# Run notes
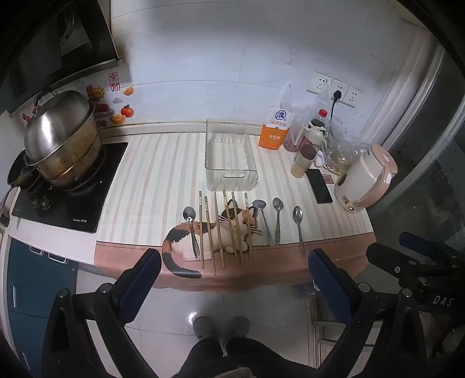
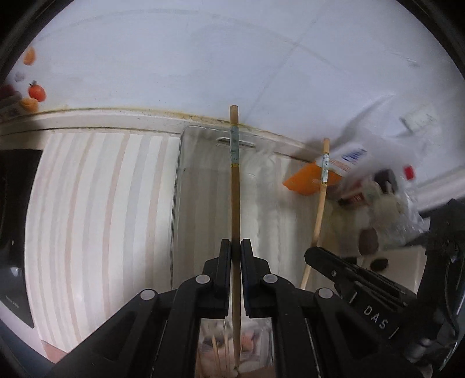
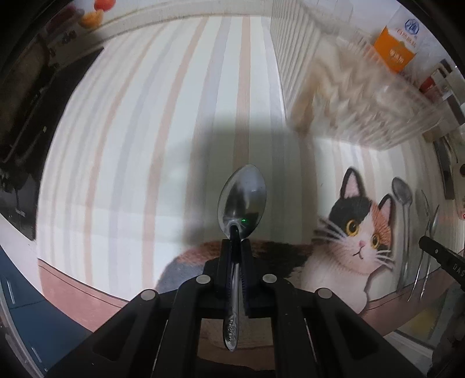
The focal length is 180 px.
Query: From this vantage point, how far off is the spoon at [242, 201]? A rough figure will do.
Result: Approximately 5 in
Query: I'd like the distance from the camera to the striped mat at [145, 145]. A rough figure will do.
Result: Approximately 6 in
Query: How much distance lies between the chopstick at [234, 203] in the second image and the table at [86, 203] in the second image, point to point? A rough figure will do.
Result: Approximately 11 in
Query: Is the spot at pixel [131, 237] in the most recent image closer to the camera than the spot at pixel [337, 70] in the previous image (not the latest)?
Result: Yes
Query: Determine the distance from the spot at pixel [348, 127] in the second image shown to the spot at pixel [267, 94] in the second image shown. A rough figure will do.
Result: Approximately 7 in
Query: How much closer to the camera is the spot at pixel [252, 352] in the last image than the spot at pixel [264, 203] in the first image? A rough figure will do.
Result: 17 in
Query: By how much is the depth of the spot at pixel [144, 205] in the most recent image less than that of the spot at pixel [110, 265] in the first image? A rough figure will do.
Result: 9 in
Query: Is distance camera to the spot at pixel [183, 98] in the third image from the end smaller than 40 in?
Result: Yes
